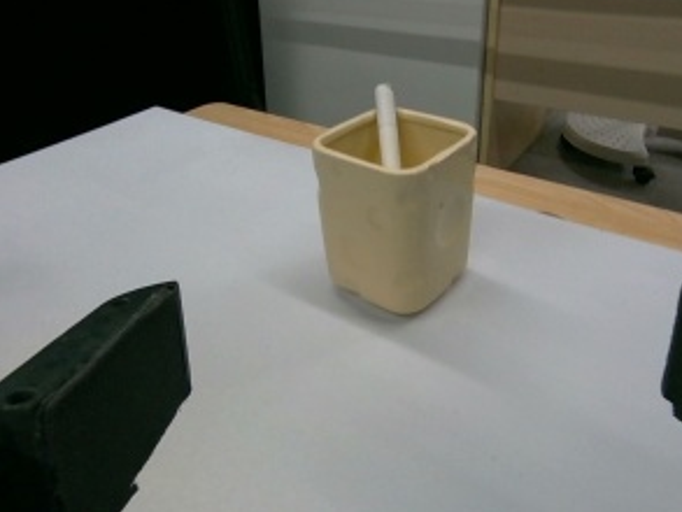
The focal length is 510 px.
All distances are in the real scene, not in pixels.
1. Based on this photo, what's the distance between the spot at 320,115 and the spot at 555,164? Round it.
89 cm
2. distance from camera to the spot at 236,147? Round it.
59 cm
3. Pick the farther one: the spot at 604,480 or the spot at 320,115.
the spot at 320,115
4. What's the distance to the spot at 555,164 from the camera position? Round it.
181 cm
5. What's the distance from my viewpoint to the spot at 429,359? Round it.
30 cm
6. Distance from camera: which is greater, the spot at 171,299 or the spot at 245,345?
the spot at 245,345
7. how far is it the spot at 171,299 to the spot at 236,147
Round it.
53 cm
